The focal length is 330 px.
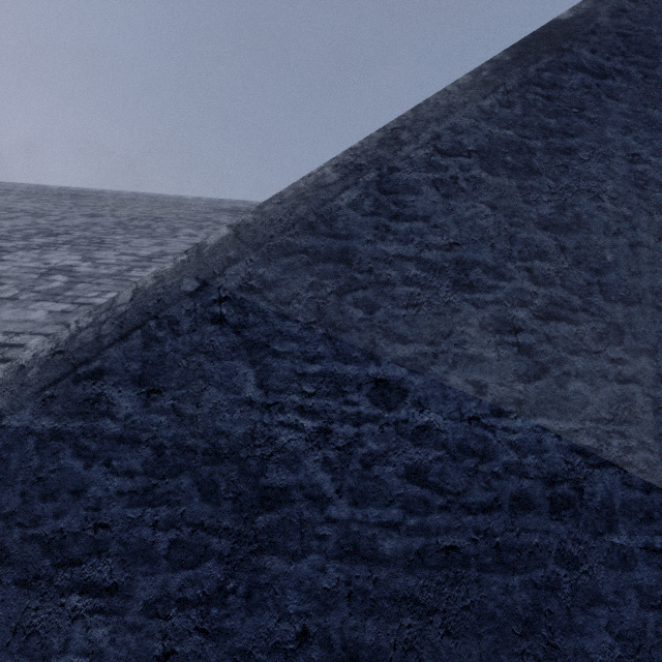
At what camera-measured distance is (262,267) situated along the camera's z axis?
2109mm

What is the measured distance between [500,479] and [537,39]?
3.52 meters

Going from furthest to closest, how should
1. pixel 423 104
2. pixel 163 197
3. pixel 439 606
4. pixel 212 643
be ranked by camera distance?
pixel 163 197
pixel 423 104
pixel 439 606
pixel 212 643

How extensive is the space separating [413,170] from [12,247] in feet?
20.6

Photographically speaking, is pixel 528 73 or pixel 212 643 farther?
pixel 528 73

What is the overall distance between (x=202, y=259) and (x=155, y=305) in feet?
1.33

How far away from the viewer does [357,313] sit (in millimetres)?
2102

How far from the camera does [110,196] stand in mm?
9438

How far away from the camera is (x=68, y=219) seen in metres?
6.91

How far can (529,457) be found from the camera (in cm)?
202

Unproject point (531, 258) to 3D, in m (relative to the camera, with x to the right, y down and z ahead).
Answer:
(1.39, -0.51, 2.29)

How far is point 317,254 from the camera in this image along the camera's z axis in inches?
85.0

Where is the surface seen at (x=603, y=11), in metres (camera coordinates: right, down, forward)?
(2.35, -2.75, 2.86)

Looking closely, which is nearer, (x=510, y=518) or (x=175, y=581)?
(x=175, y=581)

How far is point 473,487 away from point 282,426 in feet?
3.87

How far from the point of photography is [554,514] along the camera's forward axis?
1969 millimetres

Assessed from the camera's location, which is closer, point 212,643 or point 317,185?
point 212,643

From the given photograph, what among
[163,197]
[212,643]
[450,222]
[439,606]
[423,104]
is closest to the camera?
[212,643]

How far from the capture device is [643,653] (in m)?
1.86

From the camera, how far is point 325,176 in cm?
235

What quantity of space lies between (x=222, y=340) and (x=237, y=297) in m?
0.28

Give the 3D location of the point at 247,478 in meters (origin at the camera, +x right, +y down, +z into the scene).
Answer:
(-0.47, 0.83, 1.86)

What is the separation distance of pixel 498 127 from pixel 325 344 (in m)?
2.13
